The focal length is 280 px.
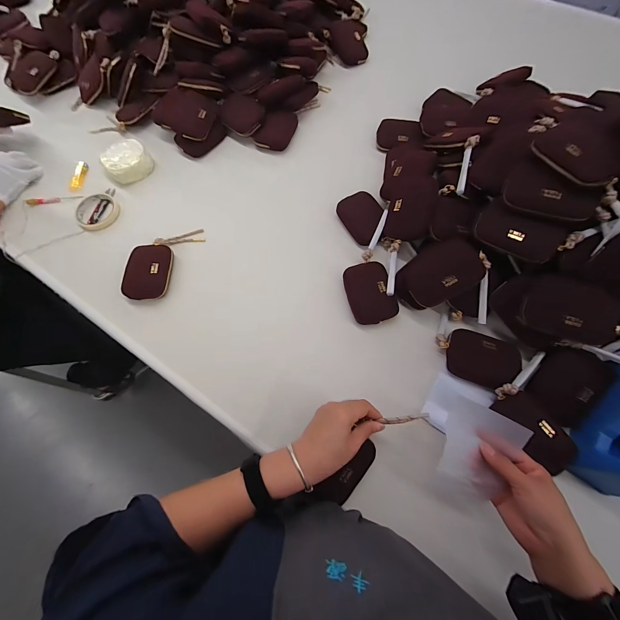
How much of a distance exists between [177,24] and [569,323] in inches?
39.28

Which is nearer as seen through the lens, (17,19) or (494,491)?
(494,491)

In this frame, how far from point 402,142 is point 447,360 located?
50.2cm

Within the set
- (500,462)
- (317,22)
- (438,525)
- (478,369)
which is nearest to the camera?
(500,462)

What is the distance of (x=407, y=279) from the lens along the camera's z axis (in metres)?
0.510

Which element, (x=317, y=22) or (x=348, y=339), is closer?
(x=348, y=339)

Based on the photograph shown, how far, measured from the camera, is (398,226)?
1.735ft

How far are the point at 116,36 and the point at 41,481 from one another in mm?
2291

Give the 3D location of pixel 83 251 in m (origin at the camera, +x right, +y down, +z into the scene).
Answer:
(-0.479, -0.124, 0.596)

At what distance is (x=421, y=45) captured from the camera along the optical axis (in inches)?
34.21

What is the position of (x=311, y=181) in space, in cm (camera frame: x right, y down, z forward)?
(0.2, -28.4, 62.6)

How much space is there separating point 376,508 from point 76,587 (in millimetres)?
329

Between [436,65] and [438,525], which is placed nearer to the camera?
[438,525]

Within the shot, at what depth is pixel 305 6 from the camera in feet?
2.405

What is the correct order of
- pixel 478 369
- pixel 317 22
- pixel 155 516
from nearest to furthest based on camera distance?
pixel 155 516, pixel 478 369, pixel 317 22

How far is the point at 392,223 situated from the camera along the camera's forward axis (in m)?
0.537

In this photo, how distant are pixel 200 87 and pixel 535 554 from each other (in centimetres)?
102.1

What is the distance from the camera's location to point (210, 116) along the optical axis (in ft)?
2.204

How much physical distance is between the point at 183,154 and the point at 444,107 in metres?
0.629

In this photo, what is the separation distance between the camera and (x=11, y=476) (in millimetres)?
1652

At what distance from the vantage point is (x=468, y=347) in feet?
1.532

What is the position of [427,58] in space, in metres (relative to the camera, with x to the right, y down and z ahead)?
(0.354, -0.760, 0.853)

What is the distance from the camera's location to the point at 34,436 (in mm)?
1711
